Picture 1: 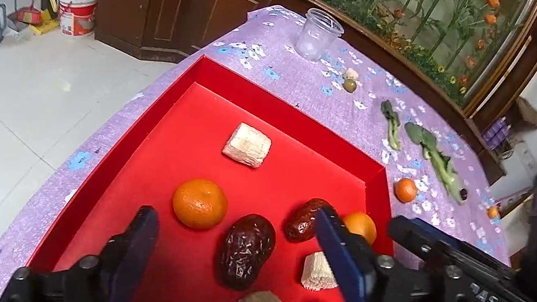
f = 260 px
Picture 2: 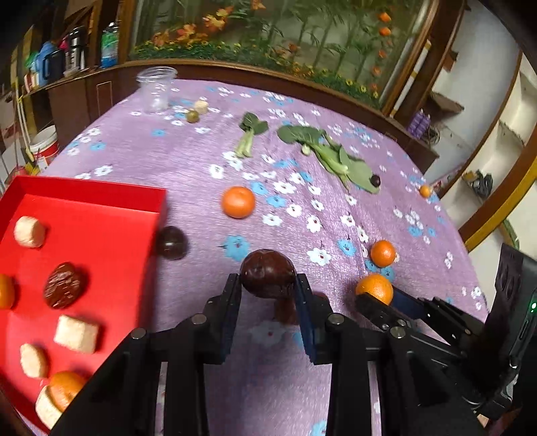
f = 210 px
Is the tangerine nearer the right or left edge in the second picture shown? right
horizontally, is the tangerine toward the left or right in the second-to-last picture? right
